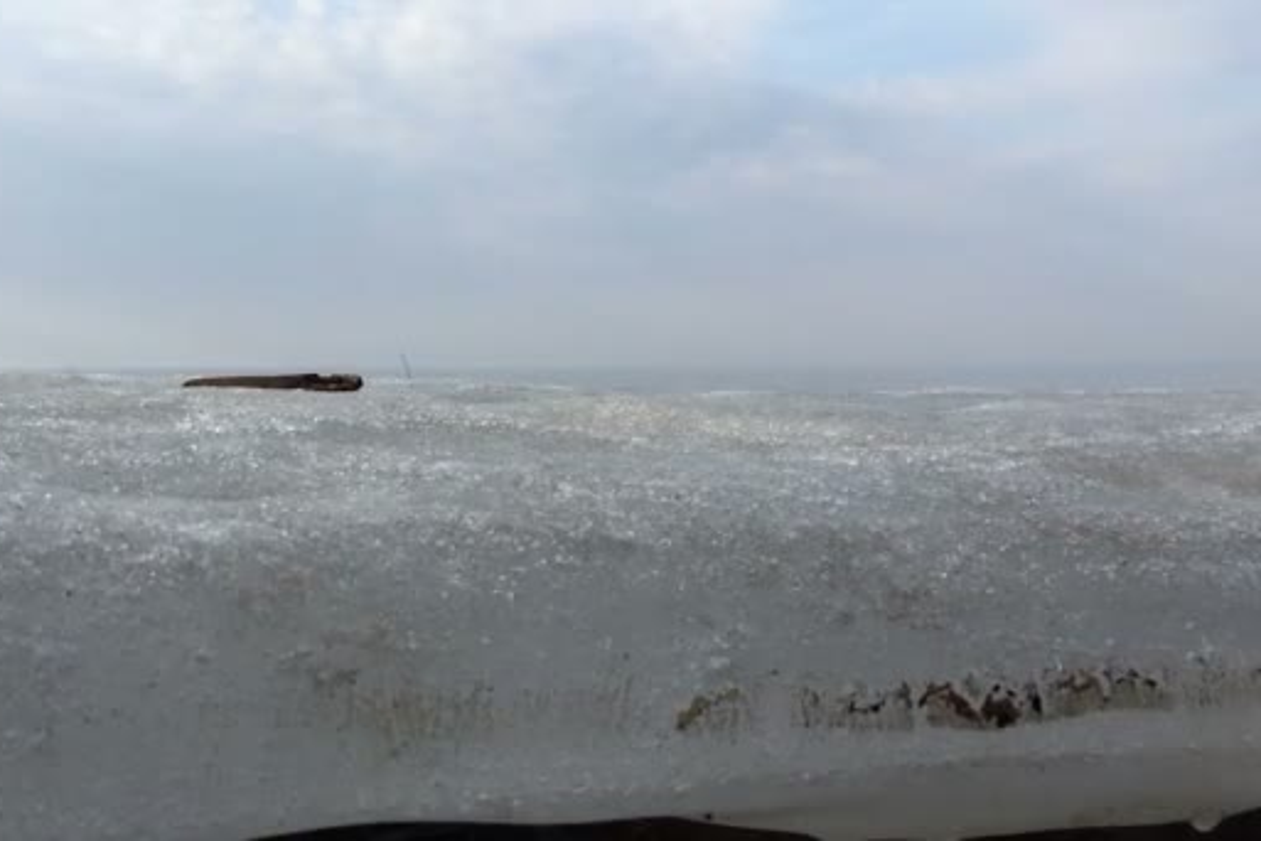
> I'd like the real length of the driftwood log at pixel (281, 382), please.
0.55 meters.
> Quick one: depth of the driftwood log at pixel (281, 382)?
4.85 meters.
